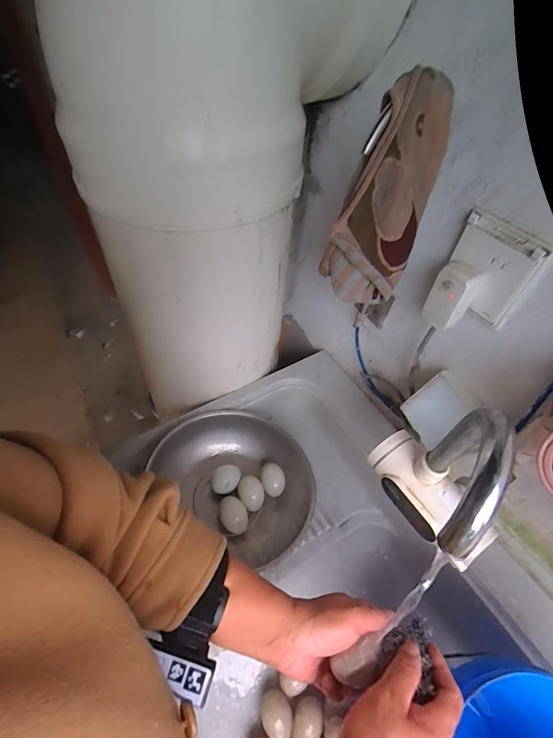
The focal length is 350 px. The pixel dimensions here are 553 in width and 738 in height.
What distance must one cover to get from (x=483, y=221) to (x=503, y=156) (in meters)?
0.062

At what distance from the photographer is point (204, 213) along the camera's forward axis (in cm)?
40.3

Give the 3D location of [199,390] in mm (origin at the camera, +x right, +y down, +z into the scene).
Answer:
(-154, 43, 699)

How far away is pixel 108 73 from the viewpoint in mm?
432

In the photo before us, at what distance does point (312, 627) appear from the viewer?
12.52 inches

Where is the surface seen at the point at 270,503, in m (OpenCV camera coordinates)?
(-0.010, 0.238, 0.621)

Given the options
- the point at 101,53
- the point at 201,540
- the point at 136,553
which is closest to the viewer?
the point at 136,553

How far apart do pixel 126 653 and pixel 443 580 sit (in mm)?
494

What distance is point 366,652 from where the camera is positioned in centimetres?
32.4

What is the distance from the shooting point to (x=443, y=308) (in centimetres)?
43.0

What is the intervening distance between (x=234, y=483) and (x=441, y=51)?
2.080 ft

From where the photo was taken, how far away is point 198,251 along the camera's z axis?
0.460 metres

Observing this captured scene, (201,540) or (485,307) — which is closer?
(201,540)

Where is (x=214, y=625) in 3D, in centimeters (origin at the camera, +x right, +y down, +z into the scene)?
(-5.3, 21.9, 29.9)

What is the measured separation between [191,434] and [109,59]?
1.718 ft

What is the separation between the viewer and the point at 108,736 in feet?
0.567

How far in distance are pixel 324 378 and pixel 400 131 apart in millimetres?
465

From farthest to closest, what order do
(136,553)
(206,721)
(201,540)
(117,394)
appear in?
(117,394) → (206,721) → (201,540) → (136,553)

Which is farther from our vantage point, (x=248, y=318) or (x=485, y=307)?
(x=248, y=318)

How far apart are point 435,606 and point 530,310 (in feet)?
1.472

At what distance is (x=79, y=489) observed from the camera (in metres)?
0.262

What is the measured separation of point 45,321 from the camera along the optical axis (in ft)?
5.353

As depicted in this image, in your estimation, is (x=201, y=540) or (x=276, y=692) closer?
(x=201, y=540)
